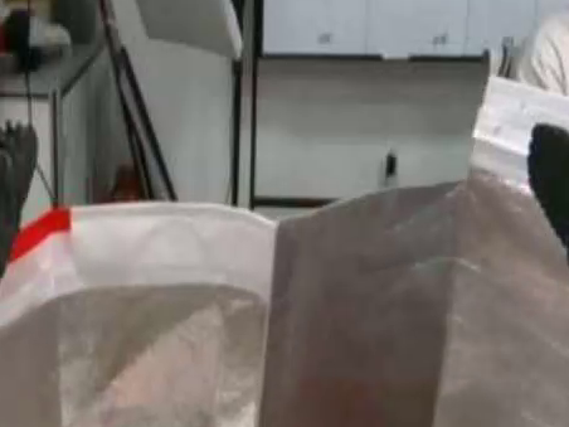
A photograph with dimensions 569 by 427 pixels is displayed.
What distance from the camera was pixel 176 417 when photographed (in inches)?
12.69

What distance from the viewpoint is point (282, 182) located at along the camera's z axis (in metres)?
3.015

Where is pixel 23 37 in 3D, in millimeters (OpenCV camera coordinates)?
(-825, -416, 1858)

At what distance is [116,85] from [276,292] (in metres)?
2.569

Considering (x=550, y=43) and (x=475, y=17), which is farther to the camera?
(x=475, y=17)

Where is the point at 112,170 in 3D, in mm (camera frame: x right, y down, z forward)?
(-805, -150, 2822)

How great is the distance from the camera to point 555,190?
127 mm

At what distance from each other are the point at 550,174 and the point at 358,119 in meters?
2.887

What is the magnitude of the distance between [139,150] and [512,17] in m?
1.758

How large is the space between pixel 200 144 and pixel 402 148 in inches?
38.70

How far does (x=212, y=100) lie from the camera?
288.1 cm

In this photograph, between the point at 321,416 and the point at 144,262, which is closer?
the point at 144,262

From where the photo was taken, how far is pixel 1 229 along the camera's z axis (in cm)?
10.7

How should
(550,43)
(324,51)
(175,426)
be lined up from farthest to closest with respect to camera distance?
(324,51) → (550,43) → (175,426)

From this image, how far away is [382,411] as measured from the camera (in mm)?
337

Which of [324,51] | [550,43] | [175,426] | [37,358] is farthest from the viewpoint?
[324,51]

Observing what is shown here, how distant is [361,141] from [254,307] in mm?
2749

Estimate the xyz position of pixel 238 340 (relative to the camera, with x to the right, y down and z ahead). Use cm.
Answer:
(-2.4, 4.7, 31.2)

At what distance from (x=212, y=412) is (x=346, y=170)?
2747mm

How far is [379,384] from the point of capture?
33.2cm

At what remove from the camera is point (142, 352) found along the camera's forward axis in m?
0.301

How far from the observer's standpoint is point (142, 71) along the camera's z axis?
281.1cm
